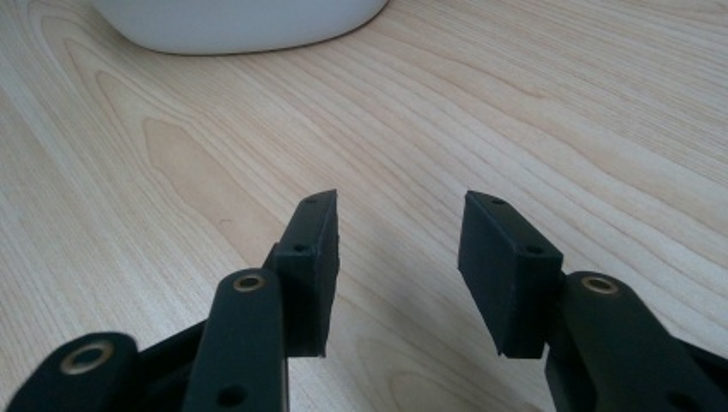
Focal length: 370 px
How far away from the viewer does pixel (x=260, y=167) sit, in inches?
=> 6.7 inches.
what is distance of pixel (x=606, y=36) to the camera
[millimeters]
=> 177 millimeters.
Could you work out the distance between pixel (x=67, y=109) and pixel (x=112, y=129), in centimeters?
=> 3.9 centimeters.
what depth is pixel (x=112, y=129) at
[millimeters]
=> 194 millimeters.
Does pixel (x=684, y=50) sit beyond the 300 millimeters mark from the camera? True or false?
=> False.
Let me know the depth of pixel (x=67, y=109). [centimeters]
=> 20.7 centimeters.
